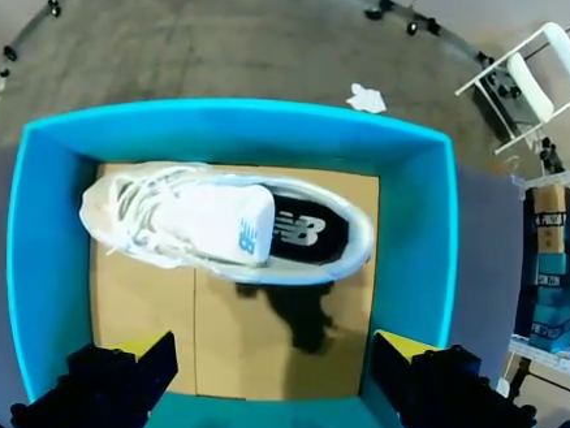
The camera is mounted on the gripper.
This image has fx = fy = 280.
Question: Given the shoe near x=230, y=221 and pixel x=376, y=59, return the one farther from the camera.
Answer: Pixel x=376, y=59

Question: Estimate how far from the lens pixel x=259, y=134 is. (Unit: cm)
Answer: 22.2 cm

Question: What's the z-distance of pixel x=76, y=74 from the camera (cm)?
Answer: 106.1 cm

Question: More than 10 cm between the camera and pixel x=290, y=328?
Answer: Yes

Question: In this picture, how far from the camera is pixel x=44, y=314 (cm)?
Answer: 17.9 cm

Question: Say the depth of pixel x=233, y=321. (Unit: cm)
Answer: 28.8 cm

